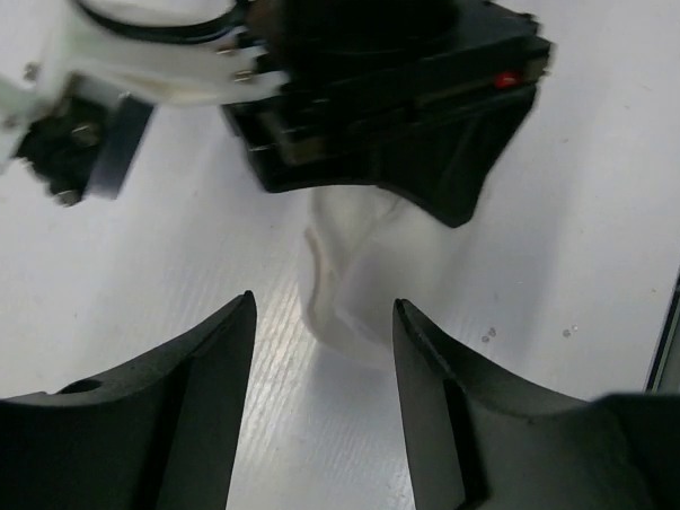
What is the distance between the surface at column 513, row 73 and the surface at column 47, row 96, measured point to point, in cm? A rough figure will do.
They're about 13 centimeters apart.
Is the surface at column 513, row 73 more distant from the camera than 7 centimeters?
yes
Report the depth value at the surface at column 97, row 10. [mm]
110 millimeters.
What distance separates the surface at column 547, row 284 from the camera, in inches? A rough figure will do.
9 inches.
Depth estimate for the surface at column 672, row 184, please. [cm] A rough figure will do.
24 centimeters.
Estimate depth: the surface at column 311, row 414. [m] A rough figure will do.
0.24 meters from the camera.
